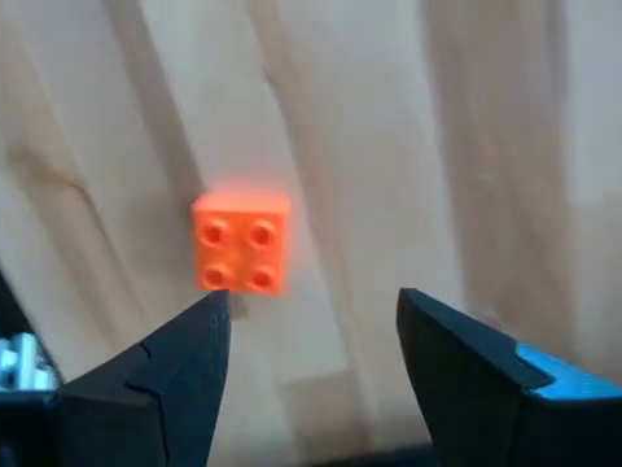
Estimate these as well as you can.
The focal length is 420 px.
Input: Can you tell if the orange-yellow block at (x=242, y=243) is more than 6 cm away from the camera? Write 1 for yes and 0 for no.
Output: 1
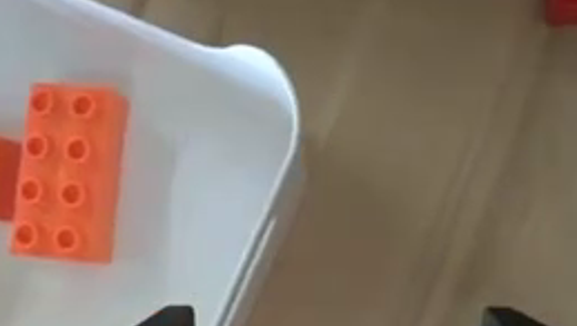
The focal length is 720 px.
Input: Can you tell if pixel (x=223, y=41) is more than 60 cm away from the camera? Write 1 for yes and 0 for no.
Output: 0
